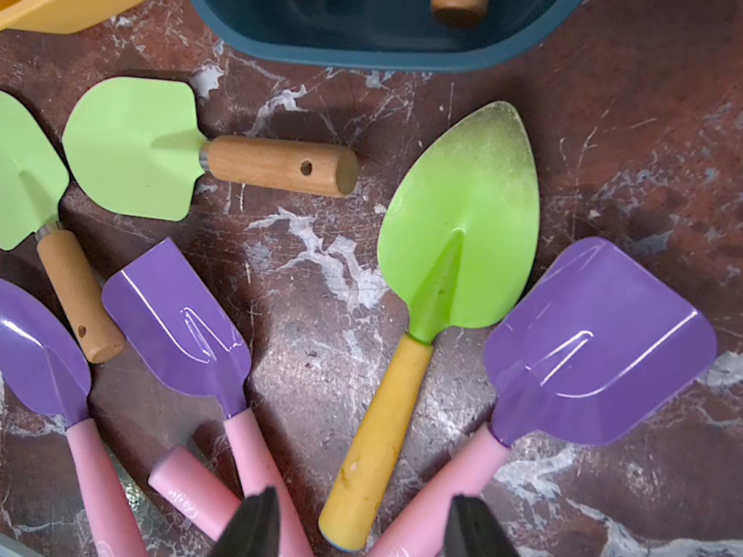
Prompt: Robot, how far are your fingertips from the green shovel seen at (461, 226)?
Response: 6.7 in

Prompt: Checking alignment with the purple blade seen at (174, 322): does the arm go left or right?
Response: Left

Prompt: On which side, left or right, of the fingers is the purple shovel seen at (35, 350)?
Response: Left

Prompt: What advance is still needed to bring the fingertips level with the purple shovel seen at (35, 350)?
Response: 8.3 in

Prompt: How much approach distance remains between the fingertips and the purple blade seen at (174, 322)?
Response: 7.1 in

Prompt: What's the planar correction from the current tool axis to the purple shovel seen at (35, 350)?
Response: Left by 8.6 in, down by 5.5 in

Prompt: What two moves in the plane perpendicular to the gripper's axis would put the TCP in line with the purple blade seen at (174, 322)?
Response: Left by 4.3 in, down by 3.7 in

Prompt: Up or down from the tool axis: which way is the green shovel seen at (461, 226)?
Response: Down

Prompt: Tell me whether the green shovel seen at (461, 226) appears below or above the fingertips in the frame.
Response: Above

